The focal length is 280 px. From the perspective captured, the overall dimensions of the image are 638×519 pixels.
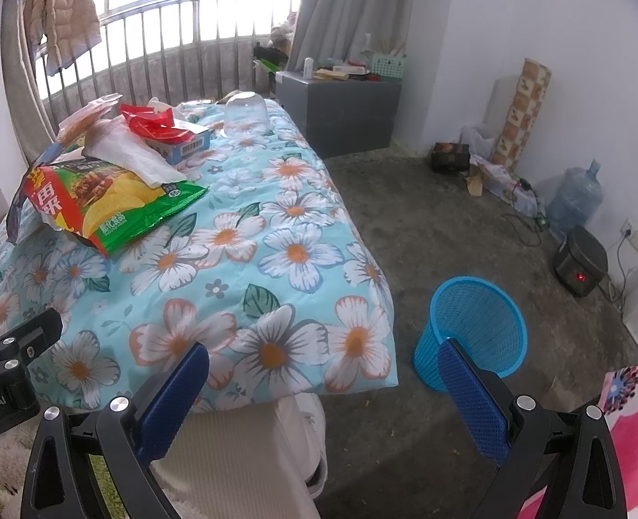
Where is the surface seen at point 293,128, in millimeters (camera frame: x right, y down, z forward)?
(-42, -216, 426)

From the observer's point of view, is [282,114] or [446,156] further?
[446,156]

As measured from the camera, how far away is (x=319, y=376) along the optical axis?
0.17 m

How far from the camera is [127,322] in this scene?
15.9cm

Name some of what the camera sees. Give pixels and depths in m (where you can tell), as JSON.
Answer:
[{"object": "patterned roll", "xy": [520, 113], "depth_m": 1.067}, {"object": "rough grey concrete floor", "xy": [431, 222], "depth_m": 1.057}, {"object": "water jug", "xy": [574, 200]}, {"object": "grey curtain", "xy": [340, 17]}, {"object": "small black heater", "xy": [583, 261]}, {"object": "pale padded jacket", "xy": [64, 17]}]

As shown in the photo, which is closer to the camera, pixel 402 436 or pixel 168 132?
pixel 168 132

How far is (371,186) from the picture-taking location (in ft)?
3.92

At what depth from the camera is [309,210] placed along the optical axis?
26.3cm

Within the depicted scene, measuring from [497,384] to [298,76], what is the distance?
4.528ft

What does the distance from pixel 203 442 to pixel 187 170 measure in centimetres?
28.9

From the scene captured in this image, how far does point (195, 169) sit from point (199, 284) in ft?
0.58

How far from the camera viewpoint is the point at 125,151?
22.9cm

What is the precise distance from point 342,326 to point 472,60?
66.09 inches

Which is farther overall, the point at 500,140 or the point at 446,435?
the point at 500,140

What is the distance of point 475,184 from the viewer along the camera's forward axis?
1254 mm

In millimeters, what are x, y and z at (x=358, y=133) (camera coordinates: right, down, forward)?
(196, -643, 1317)

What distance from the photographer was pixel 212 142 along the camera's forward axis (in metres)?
0.36

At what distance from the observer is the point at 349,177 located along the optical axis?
1.24 metres
